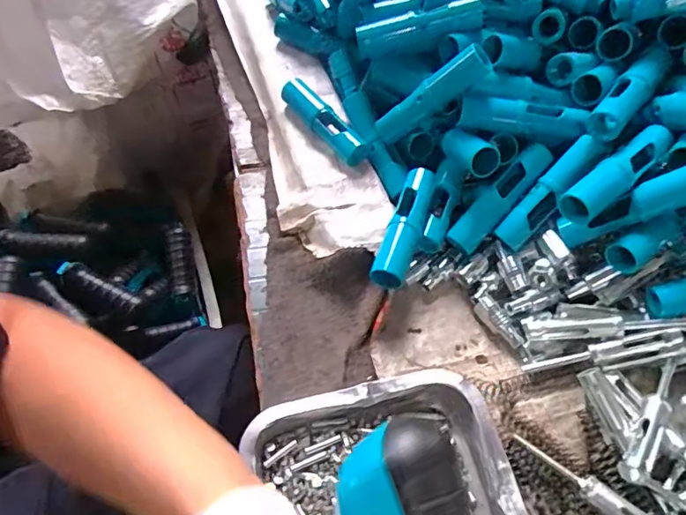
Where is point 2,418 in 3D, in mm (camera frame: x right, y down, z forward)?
(-193, 91, 290)

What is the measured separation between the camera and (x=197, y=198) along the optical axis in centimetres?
107.2

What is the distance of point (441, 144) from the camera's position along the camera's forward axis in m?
0.505

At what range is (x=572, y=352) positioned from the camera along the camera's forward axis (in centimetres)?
44.2

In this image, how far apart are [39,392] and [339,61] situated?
17.90 inches

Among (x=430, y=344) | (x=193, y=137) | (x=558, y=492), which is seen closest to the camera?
(x=558, y=492)

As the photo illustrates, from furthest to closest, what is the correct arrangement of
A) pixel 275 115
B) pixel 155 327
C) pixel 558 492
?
pixel 155 327 > pixel 275 115 > pixel 558 492

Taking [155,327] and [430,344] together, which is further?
[155,327]

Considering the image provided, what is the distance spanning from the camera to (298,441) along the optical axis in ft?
1.273

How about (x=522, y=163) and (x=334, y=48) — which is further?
(x=334, y=48)

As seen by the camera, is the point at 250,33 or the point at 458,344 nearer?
the point at 458,344

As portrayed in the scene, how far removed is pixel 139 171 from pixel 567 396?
2.558 feet

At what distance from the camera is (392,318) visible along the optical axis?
46.5 centimetres

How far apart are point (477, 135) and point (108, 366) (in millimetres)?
375

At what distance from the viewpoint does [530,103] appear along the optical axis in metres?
0.478

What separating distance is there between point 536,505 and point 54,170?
0.797 m

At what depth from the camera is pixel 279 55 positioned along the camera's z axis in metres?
0.631

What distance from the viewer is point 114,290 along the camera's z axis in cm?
59.8

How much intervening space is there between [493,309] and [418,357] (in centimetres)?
8.2

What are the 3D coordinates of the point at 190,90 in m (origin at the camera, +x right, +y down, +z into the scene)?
(-0.243, -0.266, 0.814)

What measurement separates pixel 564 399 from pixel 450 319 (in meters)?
0.117

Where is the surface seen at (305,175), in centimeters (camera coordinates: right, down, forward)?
(-3.8, -8.2, 51.6)

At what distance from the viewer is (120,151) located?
86.6 centimetres
